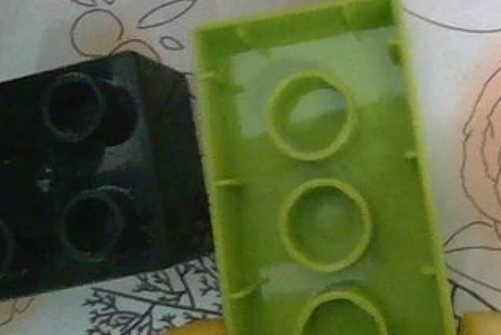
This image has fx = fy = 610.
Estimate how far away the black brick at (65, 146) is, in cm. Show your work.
True size ≈ 3.1 cm
Endpoints: (50, 71), (93, 282)
Size in pixels = sqrt((93 - 50)^2 + (282 - 71)^2) = 215 px
Distance = focal length * true size / size in pixels = 610 * 3.1 / 215 = 8.8 cm
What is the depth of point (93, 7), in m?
0.110
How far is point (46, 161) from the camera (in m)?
0.087
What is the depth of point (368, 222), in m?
0.089
